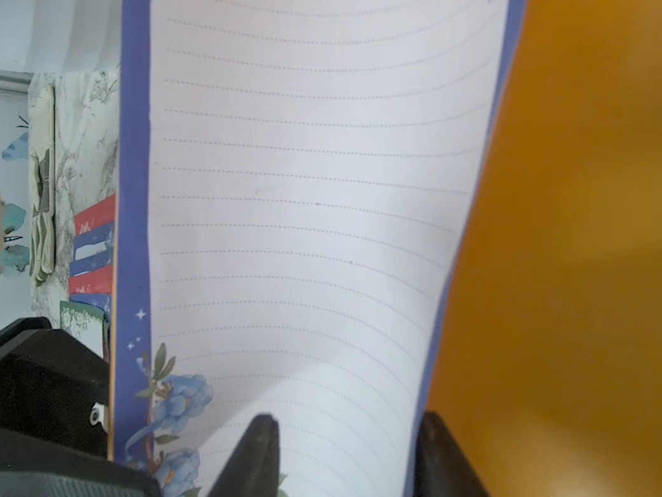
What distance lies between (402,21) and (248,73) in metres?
0.052

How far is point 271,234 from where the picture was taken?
14.7 centimetres

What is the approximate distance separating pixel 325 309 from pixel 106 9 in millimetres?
306

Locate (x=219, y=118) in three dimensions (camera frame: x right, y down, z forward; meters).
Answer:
(-0.037, -0.041, 0.137)

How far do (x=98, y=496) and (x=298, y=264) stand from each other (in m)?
0.083

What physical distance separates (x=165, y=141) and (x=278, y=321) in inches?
2.66

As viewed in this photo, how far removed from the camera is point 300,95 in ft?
0.458

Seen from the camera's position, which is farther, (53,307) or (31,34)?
(53,307)

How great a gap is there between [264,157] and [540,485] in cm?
11.6

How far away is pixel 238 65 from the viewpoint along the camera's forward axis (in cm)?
13.6

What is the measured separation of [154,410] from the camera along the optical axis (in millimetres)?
146

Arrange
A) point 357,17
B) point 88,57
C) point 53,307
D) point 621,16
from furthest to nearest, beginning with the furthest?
1. point 53,307
2. point 88,57
3. point 357,17
4. point 621,16

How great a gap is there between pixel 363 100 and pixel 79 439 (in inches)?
6.41

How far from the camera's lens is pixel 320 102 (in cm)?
13.9

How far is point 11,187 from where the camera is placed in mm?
751

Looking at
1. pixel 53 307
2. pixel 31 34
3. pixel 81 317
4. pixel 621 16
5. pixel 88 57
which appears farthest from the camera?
pixel 53 307

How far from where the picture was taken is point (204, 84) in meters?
0.134

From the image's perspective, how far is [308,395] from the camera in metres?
0.154

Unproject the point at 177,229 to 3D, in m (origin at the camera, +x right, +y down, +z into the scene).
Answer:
(-0.050, -0.006, 0.139)

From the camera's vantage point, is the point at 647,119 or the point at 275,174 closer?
the point at 647,119

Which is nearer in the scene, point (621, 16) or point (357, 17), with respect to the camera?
point (621, 16)

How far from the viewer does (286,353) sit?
0.153m

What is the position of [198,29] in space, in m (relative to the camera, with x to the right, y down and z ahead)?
(-0.043, -0.066, 0.130)
